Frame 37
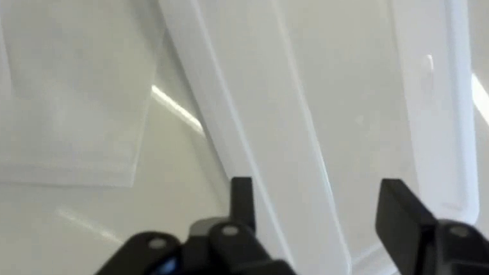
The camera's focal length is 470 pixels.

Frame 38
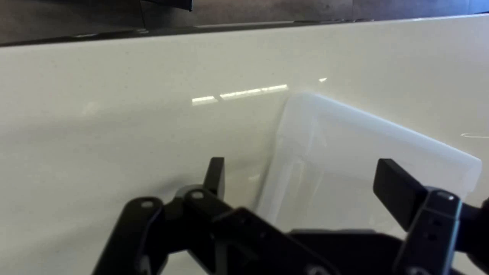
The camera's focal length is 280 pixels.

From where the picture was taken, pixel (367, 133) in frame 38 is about 0.241 meters away.
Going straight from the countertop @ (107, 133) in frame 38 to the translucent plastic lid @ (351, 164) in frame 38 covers 0.189 meters.
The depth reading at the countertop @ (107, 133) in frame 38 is 0.154 meters.
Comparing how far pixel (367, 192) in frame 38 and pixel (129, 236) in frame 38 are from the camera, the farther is pixel (367, 192) in frame 38.
